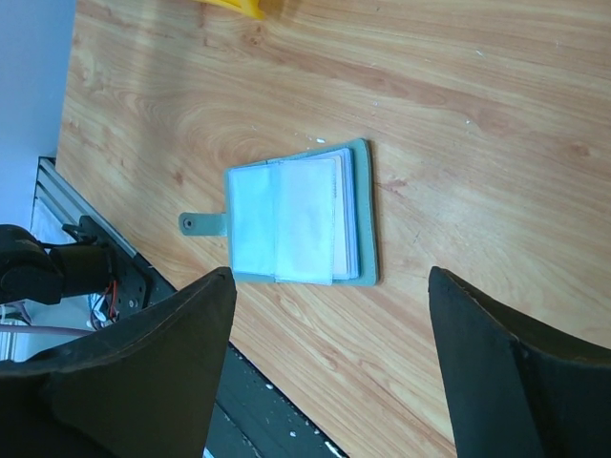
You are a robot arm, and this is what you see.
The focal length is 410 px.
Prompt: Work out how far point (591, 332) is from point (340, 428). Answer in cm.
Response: 19.4 centimeters

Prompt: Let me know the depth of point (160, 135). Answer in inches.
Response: 18.6 inches

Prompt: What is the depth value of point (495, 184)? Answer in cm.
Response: 23.2 centimeters

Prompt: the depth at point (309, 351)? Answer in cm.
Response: 33.4 centimeters

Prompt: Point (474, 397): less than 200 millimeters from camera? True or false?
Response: true

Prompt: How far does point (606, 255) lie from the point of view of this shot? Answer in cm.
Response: 19.7 centimeters

